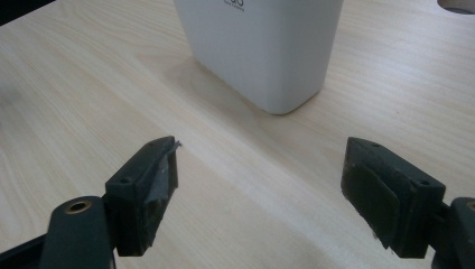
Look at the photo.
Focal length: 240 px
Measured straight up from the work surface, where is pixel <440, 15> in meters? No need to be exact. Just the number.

0.00

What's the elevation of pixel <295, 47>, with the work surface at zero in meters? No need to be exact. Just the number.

0.07

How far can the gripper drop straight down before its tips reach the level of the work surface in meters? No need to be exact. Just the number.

0.07

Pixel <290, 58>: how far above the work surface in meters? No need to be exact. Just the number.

0.06

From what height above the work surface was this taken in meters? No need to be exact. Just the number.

0.17

